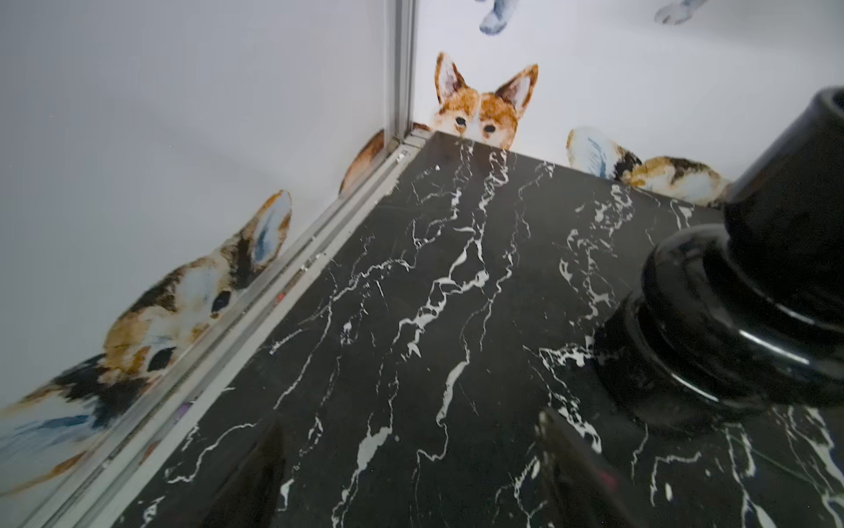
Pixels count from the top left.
### From the wrist camera view, how far is the black vase at (x=725, y=339) from the fingertips, in cm? Round it. Format: JSON
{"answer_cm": 15}

